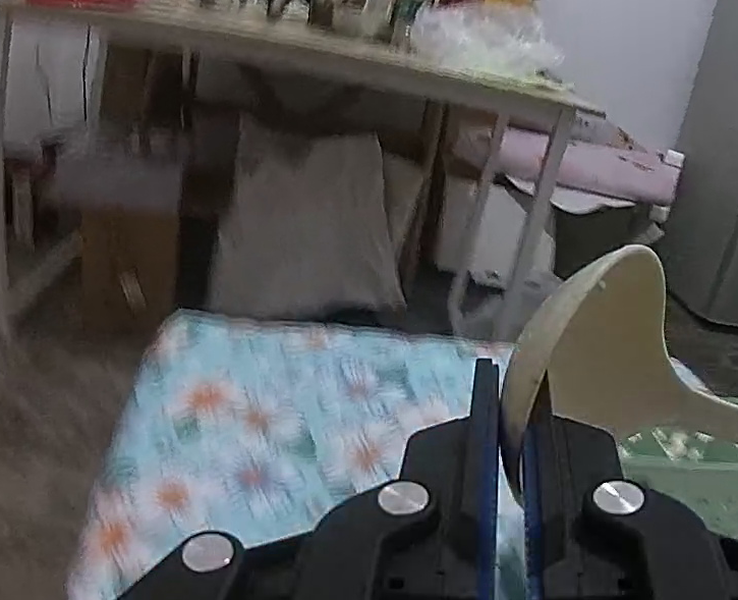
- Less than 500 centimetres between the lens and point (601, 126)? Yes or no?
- Yes
